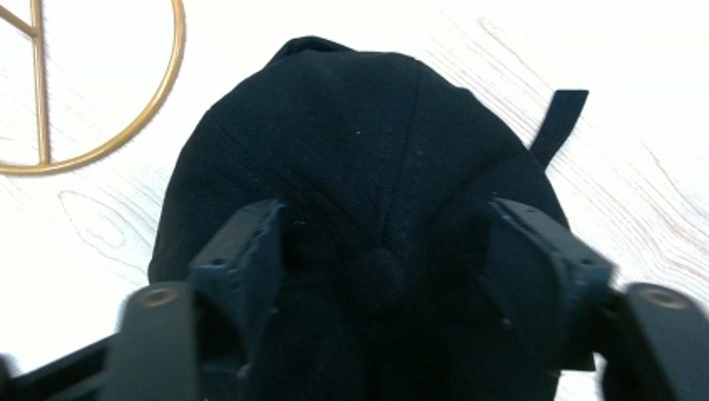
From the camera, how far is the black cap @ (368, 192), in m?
Somewhere near 0.106 m.
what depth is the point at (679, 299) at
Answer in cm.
Close to 6.2 cm.
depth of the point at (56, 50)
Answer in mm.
Its depth is about 202 mm.
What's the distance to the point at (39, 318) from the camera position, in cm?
Approximately 19.0 cm.
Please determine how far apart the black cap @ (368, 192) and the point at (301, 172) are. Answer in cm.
The distance is about 2.1 cm.
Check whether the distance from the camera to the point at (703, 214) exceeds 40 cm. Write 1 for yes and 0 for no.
0
